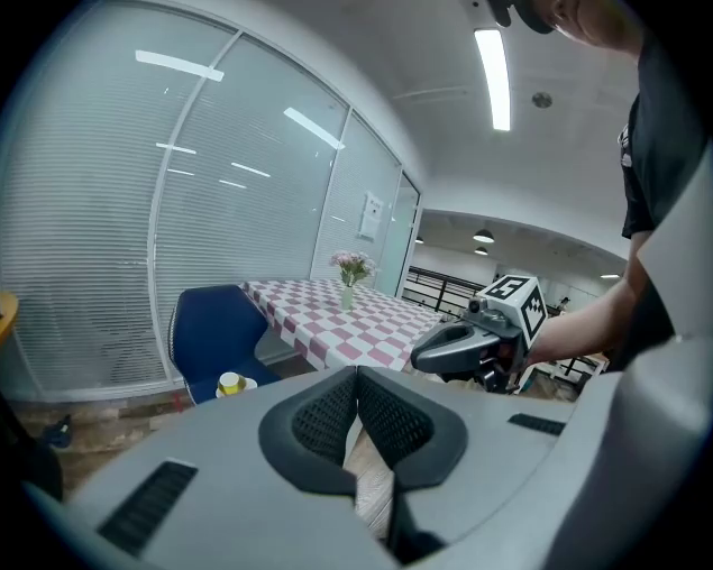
Pixel [398, 131] appears at a camera distance of 1.8m.
Looking through the camera, pixel [391, 272] is about 2.8m away.
Along the camera's viewing axis, pixel [334, 249] is 1.6m out.
In this image, the depth of pixel [246, 222] is roughly 0.9m.
Pixel [463, 208] sits 2.6m from the camera.
The camera is separated from pixel [400, 277] by 3.1m.
Going straight from pixel [484, 347] to pixel [334, 249] covers 1.5m.
